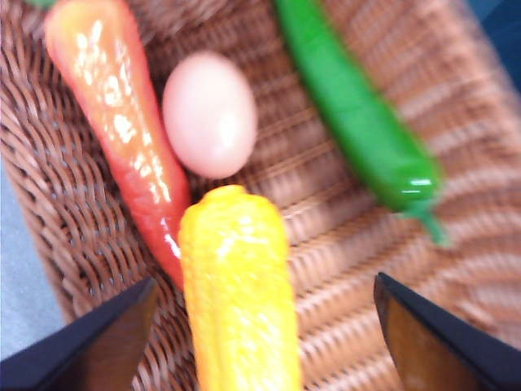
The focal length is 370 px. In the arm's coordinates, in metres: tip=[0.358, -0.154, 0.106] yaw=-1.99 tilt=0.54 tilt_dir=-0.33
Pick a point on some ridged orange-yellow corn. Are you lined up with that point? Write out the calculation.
Ridged orange-yellow corn: at (237, 293)
Spot straight below the gripper: (272, 281)
Gap right in the picture ≈ -0.014 m
Gap up in the picture ≈ -0.004 m
Picture right, in the arm's axes = (cos(yaw), sin(yaw)) = (cos(-1.99), sin(-1.99)) = (-0.407, -0.913)
Picture up, in the arm's axes = (-sin(yaw), cos(yaw)) = (0.913, -0.407)
Move = gap right × picture right + gap up × picture up = -0.014 × (-0.407, -0.913) + (-0.004) × (0.913, -0.407) = (0.002, 0.014) m
Goal = tip + move = (0.358, -0.154) + (0.002, 0.014) = (0.360, -0.140) m
Length of the move = √(0.002² + 0.014²) = 0.014 m
Lined up (within 0.02 m)? 0.014 < 0.02, so yes
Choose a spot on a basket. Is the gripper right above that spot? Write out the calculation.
Basket: at (343, 243)
Spot straight below the gripper: (272, 281)
Gap right in the picture ≈ 0.036 m
Gap up in the picture ≈ 0.017 m
Picture right, in the arm's axes = (cos(yaw), sin(yaw)) = (cos(-1.99), sin(-1.99)) = (-0.407, -0.913)
Picture up, in the arm's axes = (-sin(yaw), cos(yaw)) = (0.913, -0.407)
Move = gap right × picture right + gap up × picture up = 0.036 × (-0.407, -0.913) + 0.017 × (0.913, -0.407) = (0.001, -0.040) m
Goal = tip + move = (0.358, -0.154) + (0.001, -0.040) = (0.359, -0.194) m
Length of the move = √(0.001² + (-0.040)²) = 0.040 m
Lined up (within 0.02 m)? 0.040 ≥ 0.02, so no
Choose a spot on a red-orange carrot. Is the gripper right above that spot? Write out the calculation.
Red-orange carrot: at (122, 138)
Spot straight below the gripper: (272, 281)
Gap right in the picture ≈ -0.066 m
Gap up in the picture ≈ 0.062 m
Picture right, in the arm's axes = (cos(yaw), sin(yaw)) = (cos(-1.99), sin(-1.99)) = (-0.407, -0.913)
Picture up, in the arm's axes = (-sin(yaw), cos(yaw)) = (0.913, -0.407)
Move = gap right × picture right + gap up × picture up = -0.066 × (-0.407, -0.913) + 0.062 × (0.913, -0.407) = (0.083, 0.035) m
Goal = tip + move = (0.358, -0.154) + (0.083, 0.035) = (0.441, -0.119) m
Length of the move = √(0.083² + 0.035²) = 0.090 m
Lined up (within 0.02 m)? 0.090 ≥ 0.02, so no
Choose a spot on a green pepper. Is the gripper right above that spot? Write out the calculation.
Green pepper: at (357, 123)
Spot straight below the gripper: (272, 281)
Gap right in the picture ≈ 0.040 m
Gap up in the picture ≈ 0.073 m
Picture right, in the arm's axes = (cos(yaw), sin(yaw)) = (cos(-1.99), sin(-1.99)) = (-0.407, -0.913)
Picture up, in the arm's axes = (-sin(yaw), cos(yaw)) = (0.913, -0.407)
Move = gap right × picture right + gap up × picture up = 0.040 × (-0.407, -0.913) + 0.073 × (0.913, -0.407) = (0.050, -0.066) m
Goal = tip + move = (0.358, -0.154) + (0.050, -0.066) = (0.408, -0.220) m
Length of the move = √(0.050² + (-0.066)²) = 0.083 m
Lined up (within 0.02 m)? 0.083 ≥ 0.02, so no
